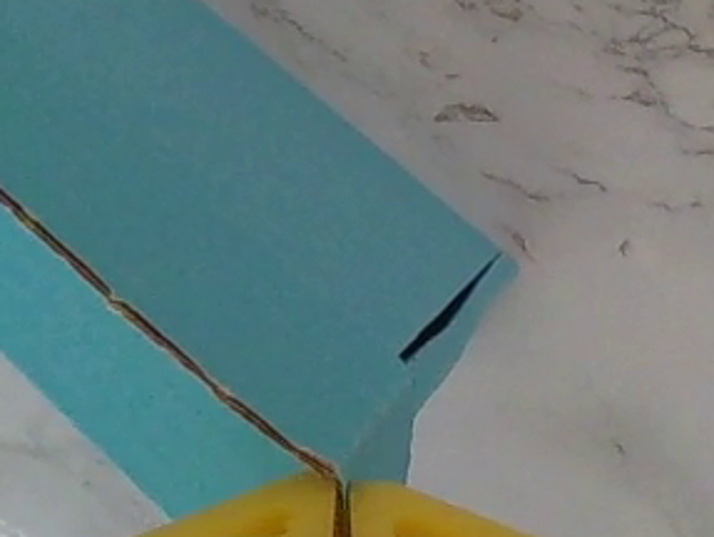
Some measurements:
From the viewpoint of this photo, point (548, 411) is 9.3in away.
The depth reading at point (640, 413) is 9.2in.
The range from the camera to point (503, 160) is 9.3in.
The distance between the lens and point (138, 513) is 10.1in.
